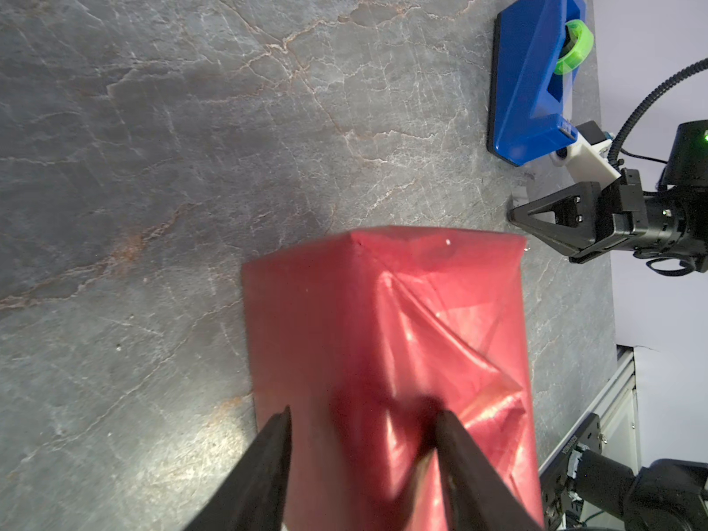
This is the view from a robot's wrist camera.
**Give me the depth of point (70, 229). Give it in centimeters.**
Maybe 14.3 cm.

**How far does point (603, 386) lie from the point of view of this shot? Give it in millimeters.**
That's 522 mm.

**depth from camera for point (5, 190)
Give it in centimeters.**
That's 13.1 cm.

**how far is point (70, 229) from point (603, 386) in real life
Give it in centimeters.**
I'd say 71.8 cm.

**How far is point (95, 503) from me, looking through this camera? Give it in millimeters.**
150 mm or so.

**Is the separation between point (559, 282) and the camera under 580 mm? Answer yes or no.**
Yes.

